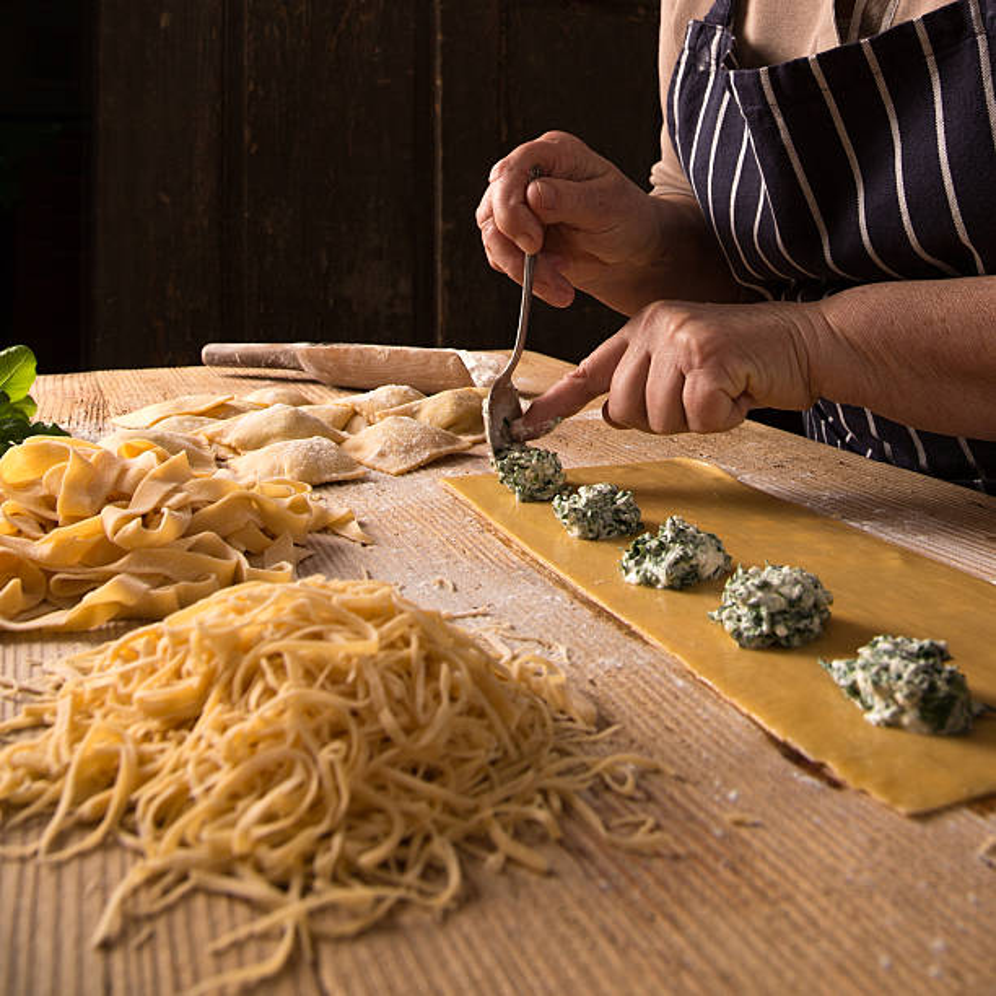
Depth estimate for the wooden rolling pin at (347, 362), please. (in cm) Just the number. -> 126.1
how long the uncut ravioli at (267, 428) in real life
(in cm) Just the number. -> 9.2
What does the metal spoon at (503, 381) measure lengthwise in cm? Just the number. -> 18.3
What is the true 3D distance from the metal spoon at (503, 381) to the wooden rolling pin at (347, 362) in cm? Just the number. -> 28.4
